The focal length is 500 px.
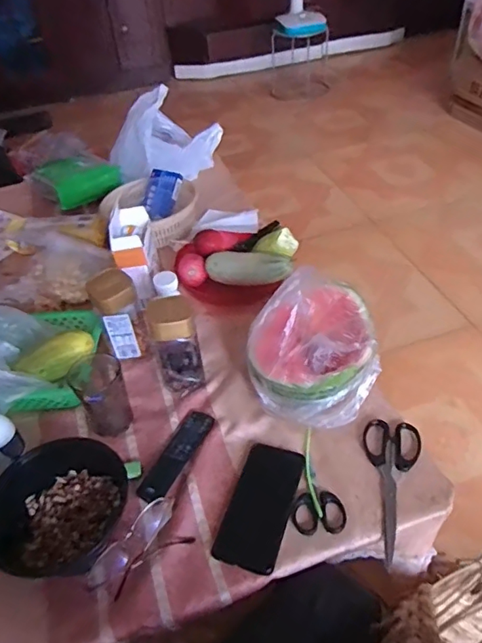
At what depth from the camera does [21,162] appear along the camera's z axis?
1955 mm

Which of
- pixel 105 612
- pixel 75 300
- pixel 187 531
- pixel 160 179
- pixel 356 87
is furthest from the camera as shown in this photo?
pixel 356 87

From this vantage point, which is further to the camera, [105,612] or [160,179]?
[160,179]

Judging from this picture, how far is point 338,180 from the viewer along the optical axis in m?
2.004

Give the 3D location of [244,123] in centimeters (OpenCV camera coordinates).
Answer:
(1.4, -88.7, 227.1)

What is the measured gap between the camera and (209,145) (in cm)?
125.9

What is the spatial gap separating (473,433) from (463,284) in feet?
1.807

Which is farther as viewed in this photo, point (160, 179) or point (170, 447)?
point (160, 179)

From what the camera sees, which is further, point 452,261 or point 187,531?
point 452,261

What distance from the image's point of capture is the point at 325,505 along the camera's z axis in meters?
0.628

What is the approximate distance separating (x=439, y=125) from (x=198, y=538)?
6.666 feet

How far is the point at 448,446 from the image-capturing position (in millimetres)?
1129

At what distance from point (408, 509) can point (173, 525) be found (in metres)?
0.292

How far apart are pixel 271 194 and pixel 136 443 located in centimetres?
142.4

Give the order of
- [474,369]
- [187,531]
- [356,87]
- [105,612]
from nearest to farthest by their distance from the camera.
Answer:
[105,612] < [187,531] < [474,369] < [356,87]

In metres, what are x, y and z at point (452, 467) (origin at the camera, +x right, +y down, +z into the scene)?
(0.465, 0.321, 1.104)

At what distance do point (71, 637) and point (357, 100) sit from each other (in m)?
2.324

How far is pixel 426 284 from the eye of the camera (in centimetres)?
146.3

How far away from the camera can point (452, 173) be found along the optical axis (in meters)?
1.900

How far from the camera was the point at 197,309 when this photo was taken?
36.01 inches

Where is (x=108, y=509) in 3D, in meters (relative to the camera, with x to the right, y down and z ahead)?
(-0.161, 0.228, 0.609)

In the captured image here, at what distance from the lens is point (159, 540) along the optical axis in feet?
1.985

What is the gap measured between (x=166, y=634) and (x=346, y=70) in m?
2.643
